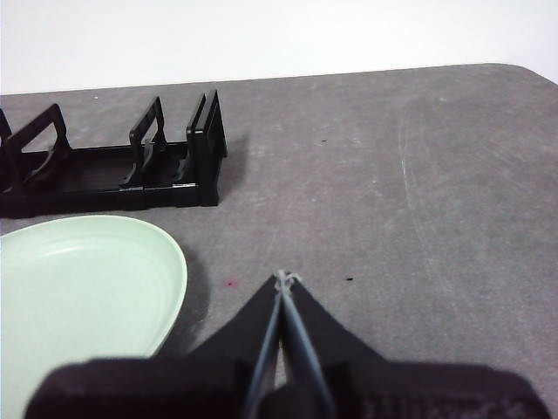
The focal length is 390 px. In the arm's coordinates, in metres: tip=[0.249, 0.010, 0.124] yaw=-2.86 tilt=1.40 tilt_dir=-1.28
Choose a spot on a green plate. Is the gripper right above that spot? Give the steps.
Green plate: at (82, 298)
Spot straight below the gripper: below the picture
Offset right in the picture ≈ -0.154 m
Offset up in the picture ≈ 0.113 m
Picture right, in the arm's axes = (cos(yaw), sin(yaw)) = (cos(-2.86), sin(-2.86)) = (-0.961, -0.278)
Picture up, in the arm's axes = (-sin(yaw), cos(yaw)) = (0.278, -0.961)
Move = offset right * picture right + offset up * picture up = -0.154 * (-0.961, -0.278) + 0.113 * (0.278, -0.961) = (0.179, -0.066) m
Target = tip + move = (0.249, 0.010) + (0.179, -0.066) = (0.428, -0.056) m
Length of the move = sqrt(0.179^2 + (-0.066)^2) = 0.191 m
Lined up (within 0.02 m)? 0.191 >= 0.02, so no
